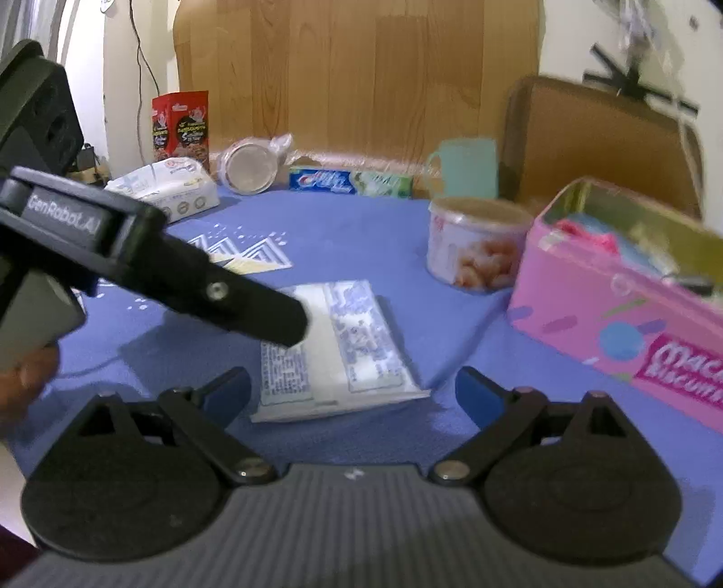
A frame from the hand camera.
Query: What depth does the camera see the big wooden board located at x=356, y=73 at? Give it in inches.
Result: 19.2 inches
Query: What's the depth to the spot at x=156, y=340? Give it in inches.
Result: 7.2 inches
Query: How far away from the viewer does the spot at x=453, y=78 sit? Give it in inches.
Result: 17.1 inches
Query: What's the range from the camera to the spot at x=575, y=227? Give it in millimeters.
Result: 207 millimeters
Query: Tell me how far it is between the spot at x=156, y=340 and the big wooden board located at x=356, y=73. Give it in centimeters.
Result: 51.9 centimeters
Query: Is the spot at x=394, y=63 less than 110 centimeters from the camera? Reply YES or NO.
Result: YES
